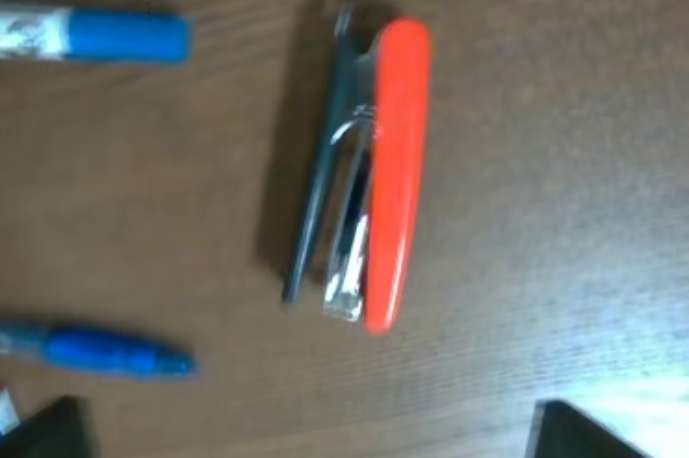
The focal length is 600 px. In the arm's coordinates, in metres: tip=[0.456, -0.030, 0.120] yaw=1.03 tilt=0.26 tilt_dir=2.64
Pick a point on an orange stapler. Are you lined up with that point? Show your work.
Orange stapler: at (364, 177)
Spot straight below the gripper: (319, 243)
Error right in the picture: about 0.015 m
Error up in the picture: about 0.025 m
Picture right, in the arm's axes = (cos(yaw), sin(yaw)) = (cos(1.03), sin(1.03)) = (0.515, 0.857)
Picture up, in the arm's axes = (-sin(yaw), cos(yaw)) = (-0.857, 0.515)
Move = error right * picture right + error up * picture up = 0.015 * (0.515, 0.857) + 0.025 * (-0.857, 0.515) = (-0.014, 0.026) m
New position = tip + move = (0.456, -0.030) + (-0.014, 0.026) = (0.442, -0.004) m
Distance to move = sqrt((-0.014)^2 + 0.026^2) = 0.030 m
Lined up (within 0.02 m)? 0.030 >= 0.02, so no
